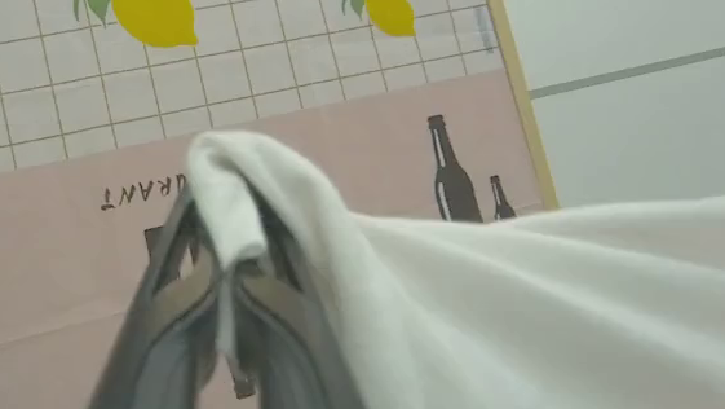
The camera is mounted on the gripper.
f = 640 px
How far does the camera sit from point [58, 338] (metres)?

0.506 m.

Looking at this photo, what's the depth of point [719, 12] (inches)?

About 36.9 in from the camera.

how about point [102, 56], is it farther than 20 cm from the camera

Yes.

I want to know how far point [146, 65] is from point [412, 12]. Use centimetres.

About 28.1 cm, straight-line.

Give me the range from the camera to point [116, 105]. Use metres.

The depth is 0.543 m.

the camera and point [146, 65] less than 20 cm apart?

No.

